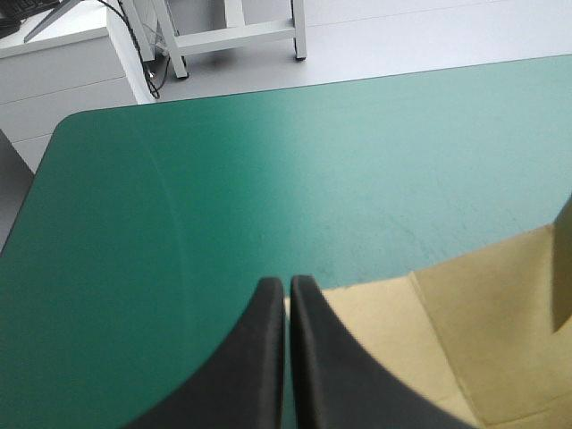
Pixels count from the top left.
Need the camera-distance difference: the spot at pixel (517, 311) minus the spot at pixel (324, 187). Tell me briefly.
Approximately -12.6 centimeters.

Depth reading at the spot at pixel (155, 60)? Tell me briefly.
It's 221.5 centimeters away.

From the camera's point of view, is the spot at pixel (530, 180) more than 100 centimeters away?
Nope

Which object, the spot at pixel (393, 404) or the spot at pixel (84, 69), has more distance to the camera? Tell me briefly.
The spot at pixel (84, 69) lies farther out.

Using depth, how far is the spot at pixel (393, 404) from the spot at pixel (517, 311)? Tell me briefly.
Around 33.4 centimeters.

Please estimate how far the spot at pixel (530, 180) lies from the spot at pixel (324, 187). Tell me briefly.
20.6 centimeters or so.

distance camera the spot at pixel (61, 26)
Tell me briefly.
Estimated at 129.3 centimeters.

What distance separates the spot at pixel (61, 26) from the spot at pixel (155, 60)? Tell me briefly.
That's roughly 93.9 centimeters.

